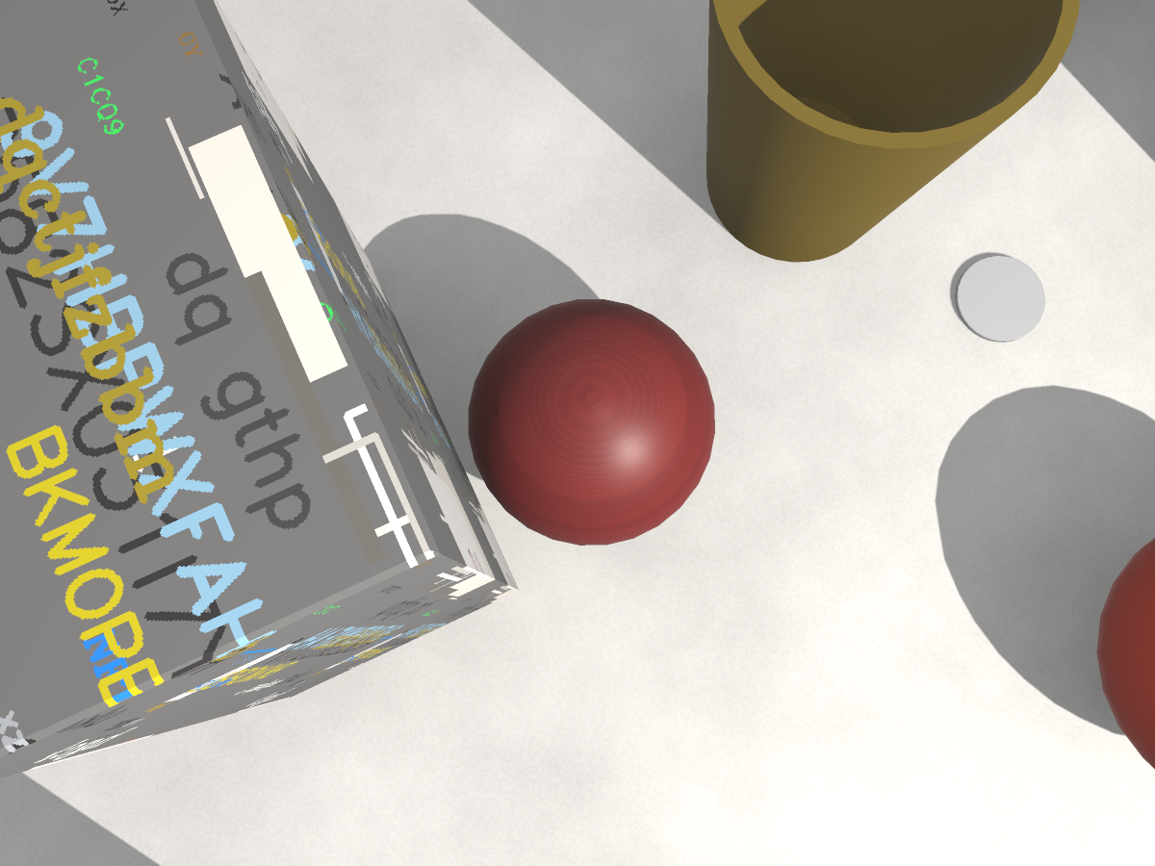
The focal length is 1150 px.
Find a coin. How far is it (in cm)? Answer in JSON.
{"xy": [1000, 298], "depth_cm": 29.8}
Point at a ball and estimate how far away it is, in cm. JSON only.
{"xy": [591, 421], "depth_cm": 23.8}
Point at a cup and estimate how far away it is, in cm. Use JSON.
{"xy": [864, 80], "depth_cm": 28.8}
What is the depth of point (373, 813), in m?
0.280
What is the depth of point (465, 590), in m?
0.196
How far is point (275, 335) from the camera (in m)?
0.126
